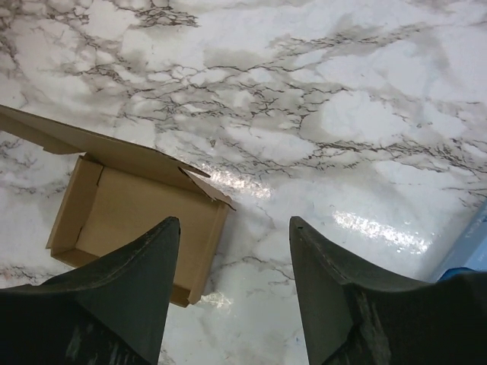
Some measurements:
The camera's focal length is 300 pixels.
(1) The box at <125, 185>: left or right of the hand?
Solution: left
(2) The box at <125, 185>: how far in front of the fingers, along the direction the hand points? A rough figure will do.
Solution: 9 cm
